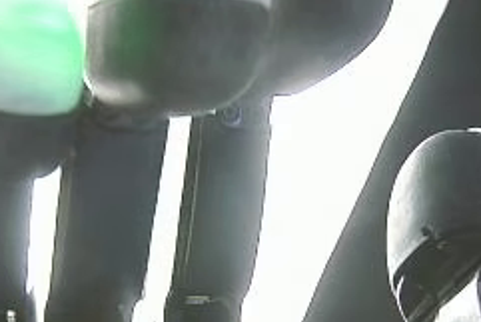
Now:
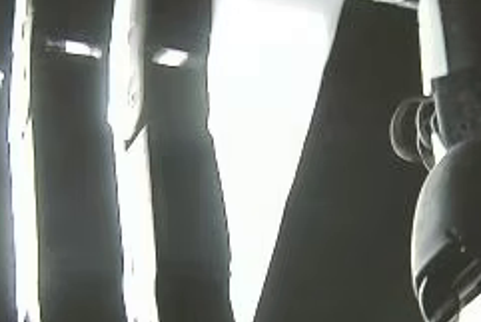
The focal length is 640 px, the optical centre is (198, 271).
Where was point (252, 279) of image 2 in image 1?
[351, 184]
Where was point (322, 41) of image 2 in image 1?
out of view
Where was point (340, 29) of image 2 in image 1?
out of view
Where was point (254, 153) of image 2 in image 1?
[377, 70]
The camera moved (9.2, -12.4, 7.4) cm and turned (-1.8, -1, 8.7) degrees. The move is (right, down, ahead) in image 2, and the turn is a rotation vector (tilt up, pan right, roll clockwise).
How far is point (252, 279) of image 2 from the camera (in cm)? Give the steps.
Match in image 1: (351, 184)
Lens distortion: small
Without the rotation = (351, 184) rotated by (1.8, 1, -8.7) degrees = (347, 140)
Parallax in y = 140 − 279 = -139 px
Pixels from centre = 140 − 271 = -131 px
Depth = (focal length × move down − pixels from centre × move ahead) / parallax = (640 × (-12.4) − (-131) × 7.4) / (-139) = (-7936 − (-969.4)) / (-139) = -6966.6 / (-139) = 50.1 cm
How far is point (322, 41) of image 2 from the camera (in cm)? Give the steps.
Match in image 1: out of view, so can't triangulate
Depth ≈ 45.3 cm
